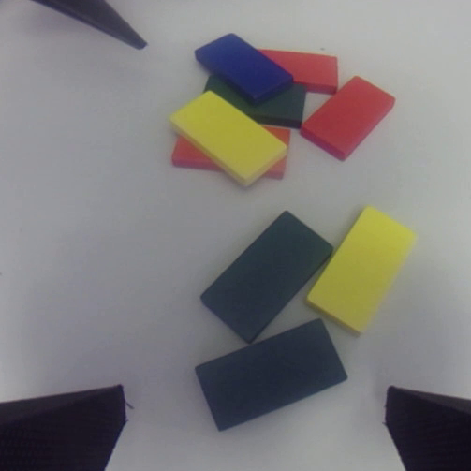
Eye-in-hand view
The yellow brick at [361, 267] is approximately 2.1 cm in width.
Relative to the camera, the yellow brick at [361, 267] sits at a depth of 13.7 cm.
